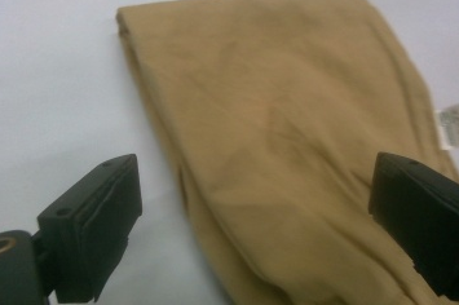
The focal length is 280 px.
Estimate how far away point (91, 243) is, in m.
0.06
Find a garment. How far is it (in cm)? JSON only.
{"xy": [290, 124], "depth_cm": 14.6}
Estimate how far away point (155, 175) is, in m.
0.13
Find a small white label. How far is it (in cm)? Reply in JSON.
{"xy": [453, 124], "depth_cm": 16.4}
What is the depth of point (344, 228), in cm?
10.2
